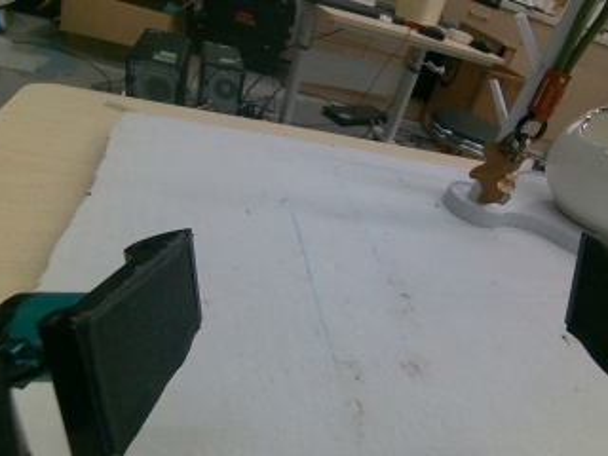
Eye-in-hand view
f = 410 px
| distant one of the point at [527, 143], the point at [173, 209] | point at [527, 143] |
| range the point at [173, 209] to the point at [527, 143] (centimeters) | 27.3 |
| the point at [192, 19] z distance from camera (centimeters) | 241.7 |
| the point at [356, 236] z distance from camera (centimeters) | 29.6 |
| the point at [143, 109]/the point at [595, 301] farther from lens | point at [143, 109] |
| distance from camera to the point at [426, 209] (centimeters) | 35.8 |
